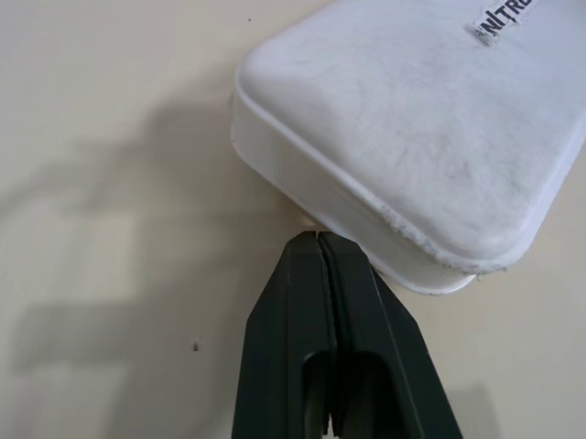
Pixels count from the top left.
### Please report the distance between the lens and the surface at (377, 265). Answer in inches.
3.6 inches

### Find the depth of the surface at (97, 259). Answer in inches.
4.4 inches

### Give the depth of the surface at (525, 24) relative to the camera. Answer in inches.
4.6 inches

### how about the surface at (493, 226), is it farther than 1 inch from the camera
yep

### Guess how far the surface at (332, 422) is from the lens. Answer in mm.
66 millimeters

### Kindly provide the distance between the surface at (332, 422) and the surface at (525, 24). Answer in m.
0.133 meters

